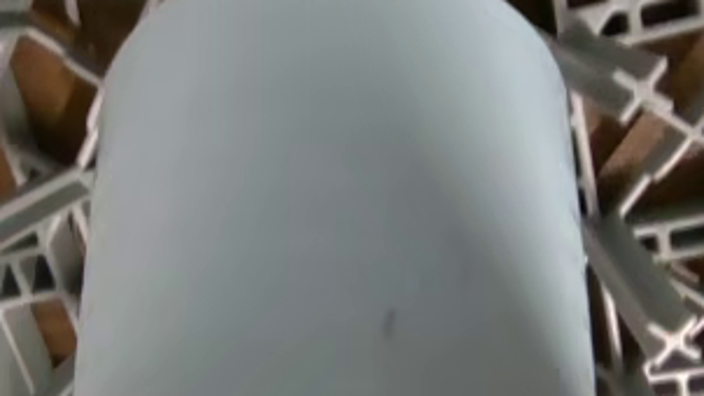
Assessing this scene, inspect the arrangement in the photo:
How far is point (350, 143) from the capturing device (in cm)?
7.9

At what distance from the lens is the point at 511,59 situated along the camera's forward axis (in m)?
0.093

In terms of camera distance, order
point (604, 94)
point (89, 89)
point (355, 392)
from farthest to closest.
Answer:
point (89, 89)
point (604, 94)
point (355, 392)

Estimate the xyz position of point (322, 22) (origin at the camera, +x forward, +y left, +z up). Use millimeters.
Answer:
(85, 3, 19)

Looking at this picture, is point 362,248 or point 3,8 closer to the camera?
point 362,248

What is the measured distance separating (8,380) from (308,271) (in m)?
0.224

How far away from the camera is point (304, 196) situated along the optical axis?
76mm

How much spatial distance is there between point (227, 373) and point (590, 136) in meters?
0.179

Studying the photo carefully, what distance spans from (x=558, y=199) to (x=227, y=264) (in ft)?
0.134

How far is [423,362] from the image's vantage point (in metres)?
0.071

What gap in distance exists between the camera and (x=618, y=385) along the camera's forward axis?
0.236 m

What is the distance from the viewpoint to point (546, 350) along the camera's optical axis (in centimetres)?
7.9

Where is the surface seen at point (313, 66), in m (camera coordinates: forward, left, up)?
(0.083, 0.004, 0.014)

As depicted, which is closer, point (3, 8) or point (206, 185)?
point (206, 185)

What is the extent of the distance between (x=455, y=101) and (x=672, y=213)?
6.63 inches

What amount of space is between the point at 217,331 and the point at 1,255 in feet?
0.685

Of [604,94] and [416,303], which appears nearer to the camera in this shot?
[416,303]

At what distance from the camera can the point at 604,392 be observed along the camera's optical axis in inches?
9.58

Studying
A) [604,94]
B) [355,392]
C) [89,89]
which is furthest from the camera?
[89,89]

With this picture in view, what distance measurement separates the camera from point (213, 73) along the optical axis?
85 mm

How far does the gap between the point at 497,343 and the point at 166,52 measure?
5.0 cm

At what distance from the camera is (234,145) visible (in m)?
0.080

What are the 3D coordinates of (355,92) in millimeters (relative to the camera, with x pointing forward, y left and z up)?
(82, 0, 11)
